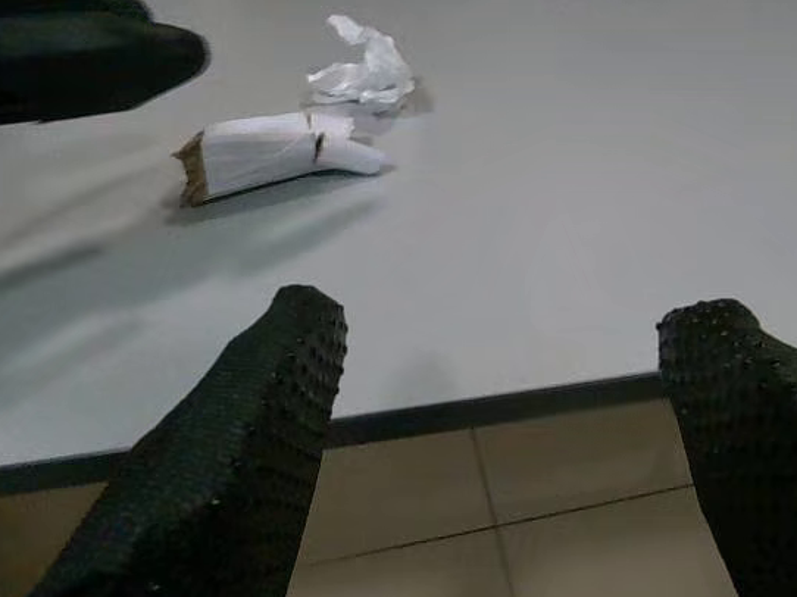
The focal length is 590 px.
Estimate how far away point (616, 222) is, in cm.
24.6
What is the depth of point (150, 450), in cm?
6.1
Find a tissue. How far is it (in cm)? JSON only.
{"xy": [378, 81], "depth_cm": 34.0}
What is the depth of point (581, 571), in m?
0.784
